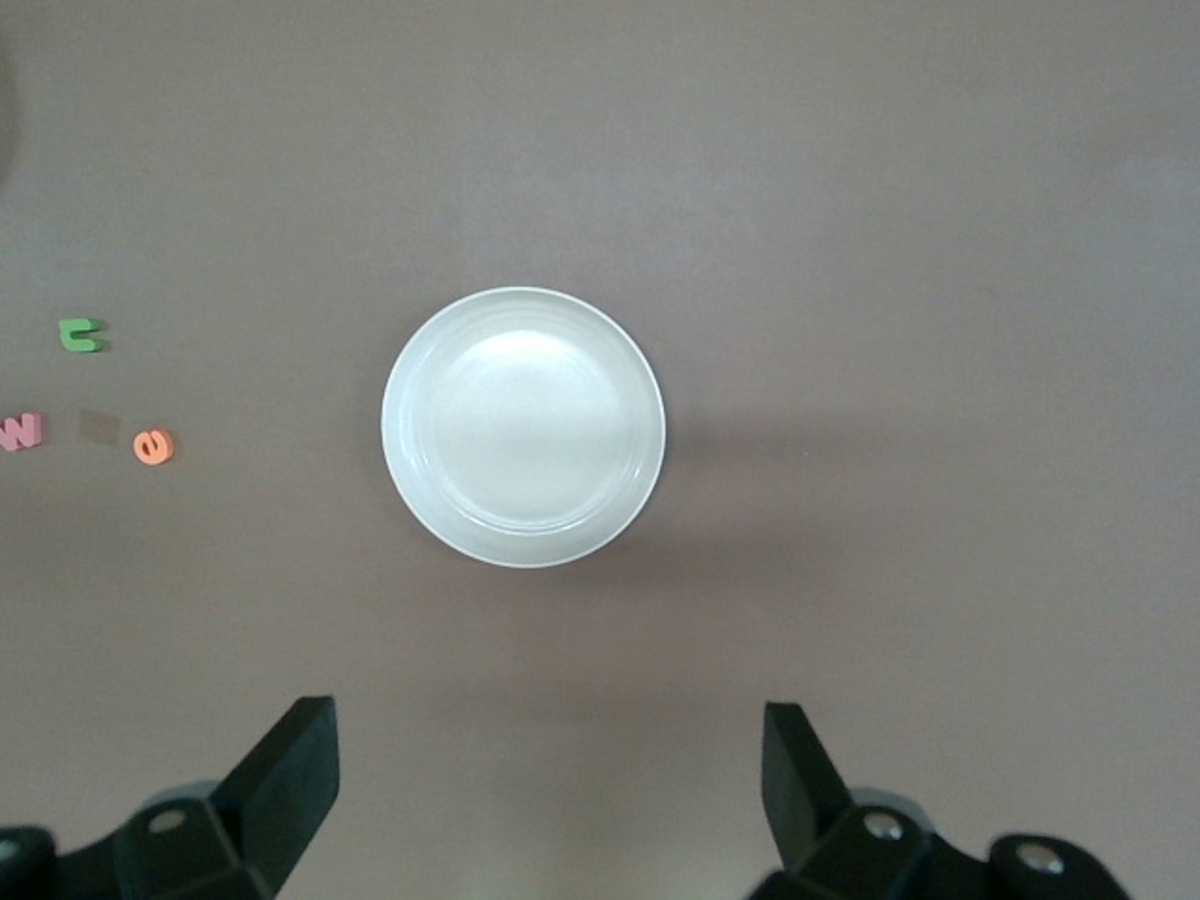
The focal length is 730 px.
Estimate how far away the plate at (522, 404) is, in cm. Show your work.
Real size ≈ 19.8 cm
Edges: (423, 326), (624, 528)
Size in pixels = √((624 − 423)² + (528 − 326)²) = 285 px
Depth = focal length × real size / size in pixels = 730 × 19.8 / 285 = 50.7 cm
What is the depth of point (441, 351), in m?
0.512
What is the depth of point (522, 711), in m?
0.571
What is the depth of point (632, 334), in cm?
51.4
